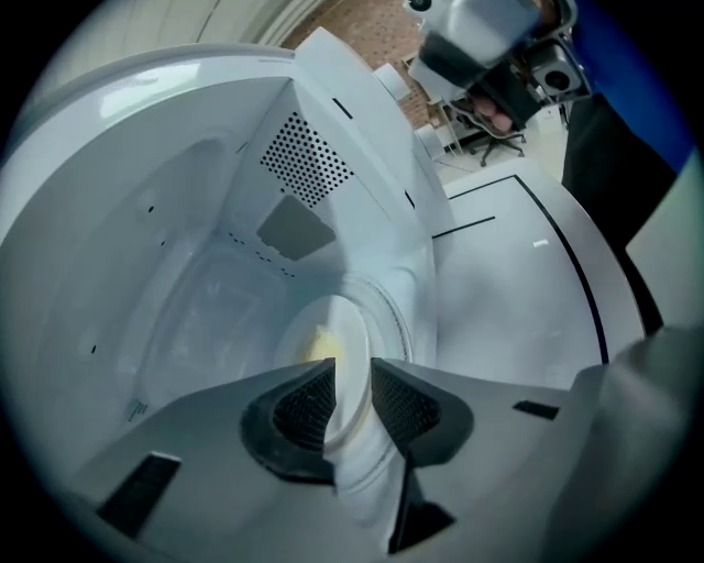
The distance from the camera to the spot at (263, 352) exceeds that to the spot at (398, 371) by 6.5 in.
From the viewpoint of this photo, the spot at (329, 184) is 5.1 in away.
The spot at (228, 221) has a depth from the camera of 7.5 in.
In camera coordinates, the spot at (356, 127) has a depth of 3.8 in.
